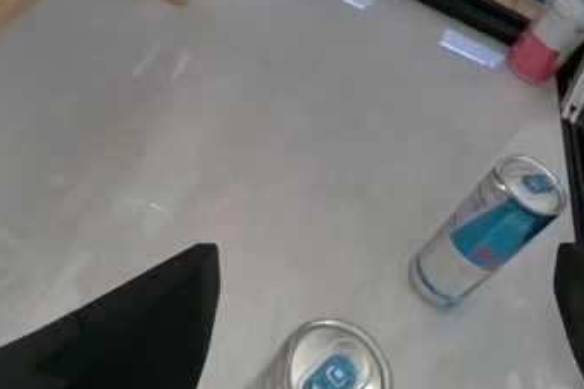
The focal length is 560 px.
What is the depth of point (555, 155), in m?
0.644
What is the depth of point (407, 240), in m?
0.479
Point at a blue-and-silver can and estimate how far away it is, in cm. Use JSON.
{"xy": [515, 203], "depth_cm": 35.5}
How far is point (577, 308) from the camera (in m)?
0.096
